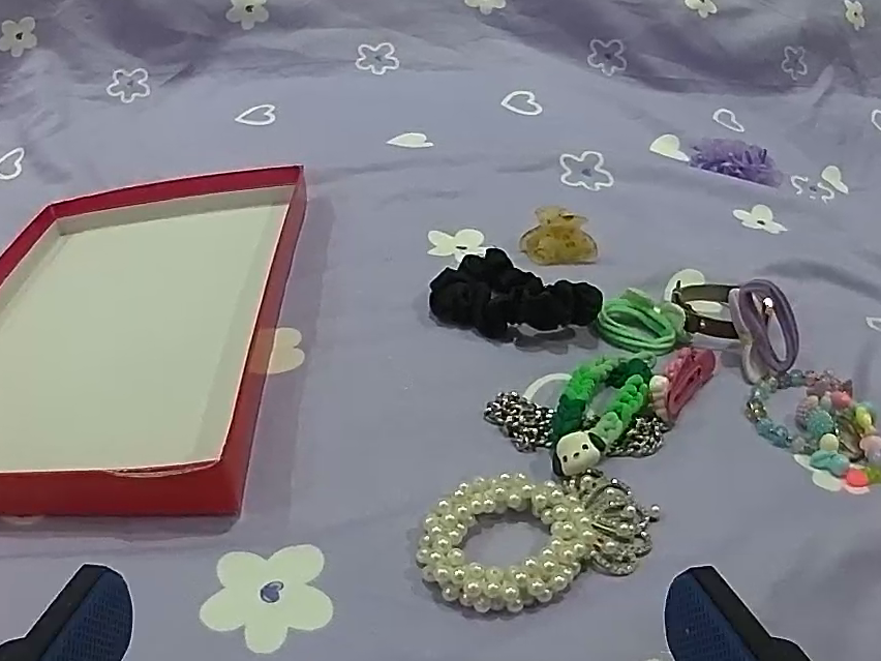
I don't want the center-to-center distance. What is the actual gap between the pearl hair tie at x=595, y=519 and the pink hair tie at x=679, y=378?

0.050 m

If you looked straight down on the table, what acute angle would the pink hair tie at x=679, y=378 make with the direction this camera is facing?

37 deg

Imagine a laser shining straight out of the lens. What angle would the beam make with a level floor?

36 deg

